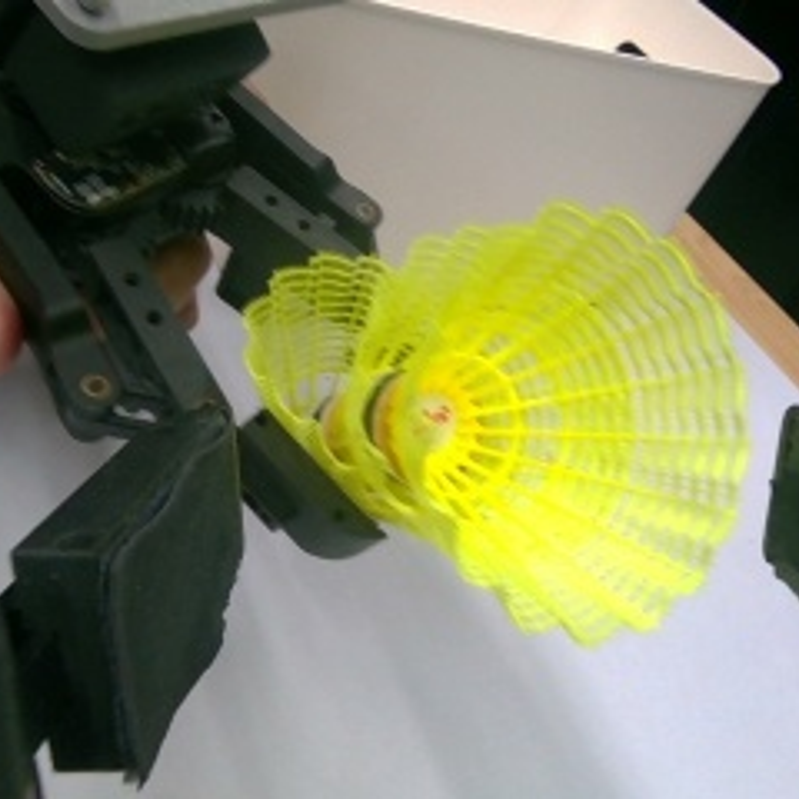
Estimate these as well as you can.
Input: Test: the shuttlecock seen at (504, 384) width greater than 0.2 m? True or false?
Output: false
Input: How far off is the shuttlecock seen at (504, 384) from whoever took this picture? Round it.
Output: 17 cm
